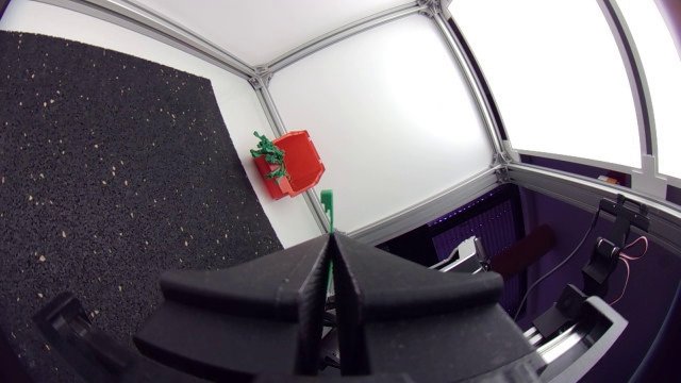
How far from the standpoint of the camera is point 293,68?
0.847 m

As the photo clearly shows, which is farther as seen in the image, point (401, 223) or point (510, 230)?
point (510, 230)

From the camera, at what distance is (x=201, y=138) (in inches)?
15.37

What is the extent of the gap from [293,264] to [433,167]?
87.7 centimetres

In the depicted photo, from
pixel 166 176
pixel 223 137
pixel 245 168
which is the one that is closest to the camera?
pixel 166 176

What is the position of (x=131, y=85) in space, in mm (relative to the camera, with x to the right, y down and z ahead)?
(-288, -127, 244)

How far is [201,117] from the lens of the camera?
41.2 cm

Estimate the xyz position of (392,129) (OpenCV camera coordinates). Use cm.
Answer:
(22.3, -15.9, 84.2)

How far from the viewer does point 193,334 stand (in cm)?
2.9

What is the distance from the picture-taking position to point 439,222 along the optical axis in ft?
8.580

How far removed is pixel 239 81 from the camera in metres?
0.726

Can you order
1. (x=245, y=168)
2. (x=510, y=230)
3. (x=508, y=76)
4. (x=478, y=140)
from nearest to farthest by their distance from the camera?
(x=245, y=168), (x=508, y=76), (x=478, y=140), (x=510, y=230)

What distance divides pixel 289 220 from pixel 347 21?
0.716 metres

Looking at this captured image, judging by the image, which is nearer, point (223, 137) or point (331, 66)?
point (223, 137)

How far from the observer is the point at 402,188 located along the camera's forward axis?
34.24 inches

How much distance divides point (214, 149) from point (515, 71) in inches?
32.91

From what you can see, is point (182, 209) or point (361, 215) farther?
point (361, 215)

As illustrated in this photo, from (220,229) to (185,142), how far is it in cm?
15.4

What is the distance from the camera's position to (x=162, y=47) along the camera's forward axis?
1.160 ft

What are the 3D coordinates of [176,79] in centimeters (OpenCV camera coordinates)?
(-28.9, -17.6, 36.0)

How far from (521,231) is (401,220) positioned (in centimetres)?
265.8

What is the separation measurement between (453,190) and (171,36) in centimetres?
97.2

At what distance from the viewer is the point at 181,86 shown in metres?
0.373
